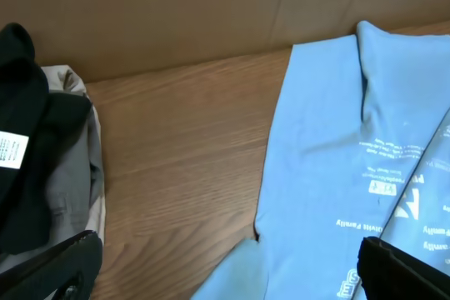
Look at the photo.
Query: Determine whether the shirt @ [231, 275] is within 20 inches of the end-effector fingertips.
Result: Yes.
